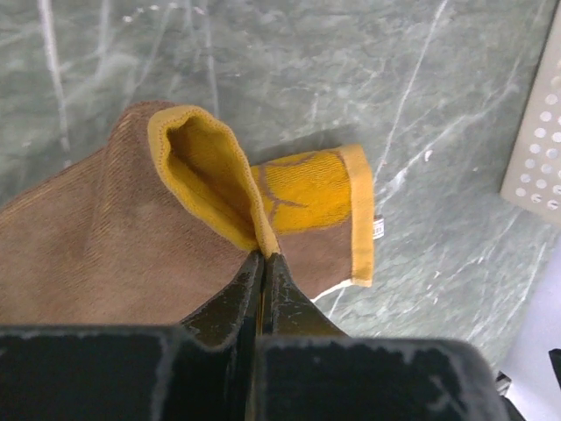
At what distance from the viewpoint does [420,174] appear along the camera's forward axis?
314mm

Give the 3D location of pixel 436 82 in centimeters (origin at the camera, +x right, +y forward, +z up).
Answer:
(11.6, 27.9, 9.5)

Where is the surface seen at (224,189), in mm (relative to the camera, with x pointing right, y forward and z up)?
(-23, 161, 9)

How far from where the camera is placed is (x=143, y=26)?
172mm

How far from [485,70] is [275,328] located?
1.023ft

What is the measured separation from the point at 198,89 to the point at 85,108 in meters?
0.054

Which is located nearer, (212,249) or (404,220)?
(212,249)

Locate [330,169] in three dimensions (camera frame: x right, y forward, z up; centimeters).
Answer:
(3.1, 23.5, 2.5)

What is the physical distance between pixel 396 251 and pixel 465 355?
12.66 inches

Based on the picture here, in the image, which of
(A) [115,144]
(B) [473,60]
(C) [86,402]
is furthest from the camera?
(B) [473,60]

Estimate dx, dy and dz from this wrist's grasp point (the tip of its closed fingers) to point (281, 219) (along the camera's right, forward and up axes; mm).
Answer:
(5, 94, 13)

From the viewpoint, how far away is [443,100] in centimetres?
29.2

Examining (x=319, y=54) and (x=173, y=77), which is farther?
(x=319, y=54)

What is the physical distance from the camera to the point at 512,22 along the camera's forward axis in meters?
0.295

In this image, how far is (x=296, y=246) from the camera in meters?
0.260

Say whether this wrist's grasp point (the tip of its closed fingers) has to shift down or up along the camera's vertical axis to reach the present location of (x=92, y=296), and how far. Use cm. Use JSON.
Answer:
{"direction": "down", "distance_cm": 2.6}

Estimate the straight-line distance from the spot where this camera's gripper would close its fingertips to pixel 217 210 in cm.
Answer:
2.9

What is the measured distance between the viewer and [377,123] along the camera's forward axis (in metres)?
0.267

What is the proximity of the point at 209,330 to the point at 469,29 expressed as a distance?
296 millimetres

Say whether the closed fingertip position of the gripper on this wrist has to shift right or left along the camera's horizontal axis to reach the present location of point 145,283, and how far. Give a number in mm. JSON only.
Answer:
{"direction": "left", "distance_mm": 68}

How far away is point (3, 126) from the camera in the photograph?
161mm

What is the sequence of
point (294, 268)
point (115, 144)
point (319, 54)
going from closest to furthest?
1. point (115, 144)
2. point (319, 54)
3. point (294, 268)

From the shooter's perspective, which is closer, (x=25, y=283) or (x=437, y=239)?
(x=25, y=283)

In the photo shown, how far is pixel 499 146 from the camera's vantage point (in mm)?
355

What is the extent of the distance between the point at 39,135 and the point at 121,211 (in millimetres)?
48

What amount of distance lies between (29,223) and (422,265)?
32.7cm

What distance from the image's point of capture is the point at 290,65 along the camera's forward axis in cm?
21.6
